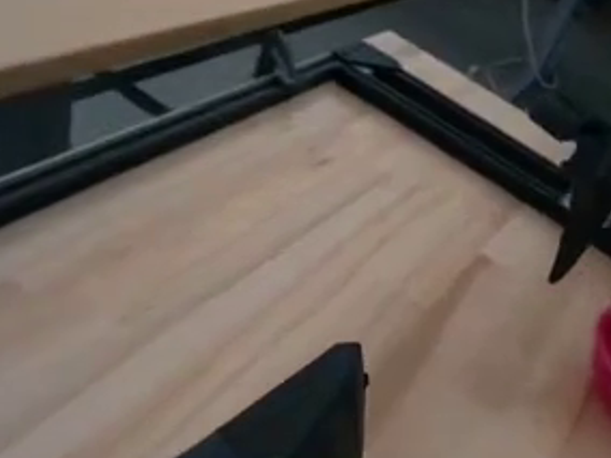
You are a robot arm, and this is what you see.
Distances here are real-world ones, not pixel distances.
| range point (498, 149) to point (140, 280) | 41.7cm |
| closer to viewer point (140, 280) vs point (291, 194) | Point (140, 280) |
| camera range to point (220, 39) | 74.6cm |
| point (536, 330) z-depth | 55.9cm |
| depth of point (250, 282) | 52.1cm |
